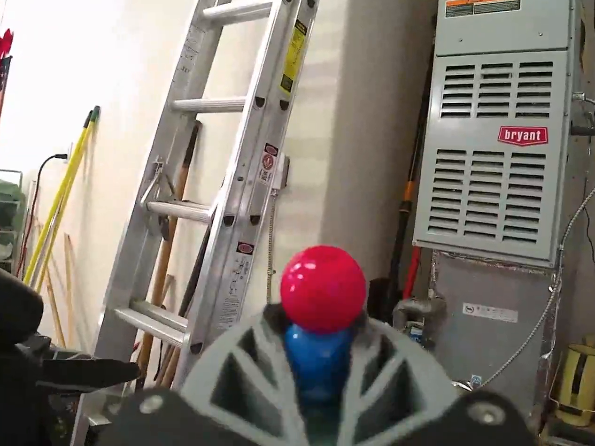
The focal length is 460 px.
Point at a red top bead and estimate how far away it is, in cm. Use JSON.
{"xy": [320, 281], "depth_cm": 10.3}
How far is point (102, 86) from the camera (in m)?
2.139
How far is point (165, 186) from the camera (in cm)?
132.4
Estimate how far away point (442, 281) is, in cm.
132.2
